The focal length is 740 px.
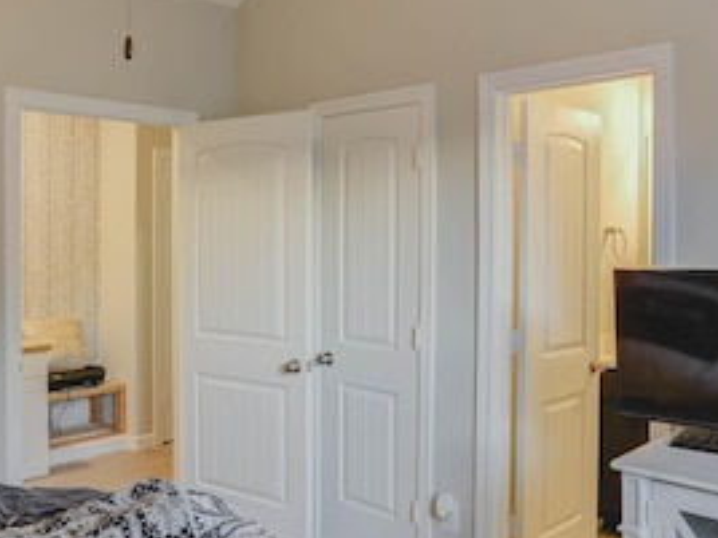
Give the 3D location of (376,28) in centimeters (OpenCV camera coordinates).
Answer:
(8, -105, 316)

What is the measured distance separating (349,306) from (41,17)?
1.83 metres

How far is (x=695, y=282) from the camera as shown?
207 cm

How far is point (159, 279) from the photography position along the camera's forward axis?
5037mm

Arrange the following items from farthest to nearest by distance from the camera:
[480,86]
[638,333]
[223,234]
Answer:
[223,234], [480,86], [638,333]

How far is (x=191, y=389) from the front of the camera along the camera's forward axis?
3609 mm

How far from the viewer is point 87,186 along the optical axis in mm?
5160

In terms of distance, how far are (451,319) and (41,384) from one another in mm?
2714

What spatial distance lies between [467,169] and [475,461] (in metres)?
1.13

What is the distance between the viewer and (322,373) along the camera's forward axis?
336 centimetres

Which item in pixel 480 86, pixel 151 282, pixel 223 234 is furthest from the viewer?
pixel 151 282

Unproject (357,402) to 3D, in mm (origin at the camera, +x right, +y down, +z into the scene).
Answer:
(-4, 584, 3264)

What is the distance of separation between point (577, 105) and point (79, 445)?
3709mm

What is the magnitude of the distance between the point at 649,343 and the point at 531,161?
97 cm

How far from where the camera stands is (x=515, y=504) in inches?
115

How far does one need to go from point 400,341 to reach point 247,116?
4.53 ft

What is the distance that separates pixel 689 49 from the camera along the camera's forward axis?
2253 millimetres

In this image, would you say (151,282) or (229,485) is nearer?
(229,485)

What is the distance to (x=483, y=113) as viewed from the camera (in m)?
2.78

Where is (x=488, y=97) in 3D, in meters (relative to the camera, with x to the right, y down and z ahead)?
(0.49, -0.65, 2.77)

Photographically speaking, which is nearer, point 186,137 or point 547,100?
point 547,100

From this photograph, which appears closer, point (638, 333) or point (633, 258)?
point (638, 333)

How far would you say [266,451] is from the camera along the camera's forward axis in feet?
10.9
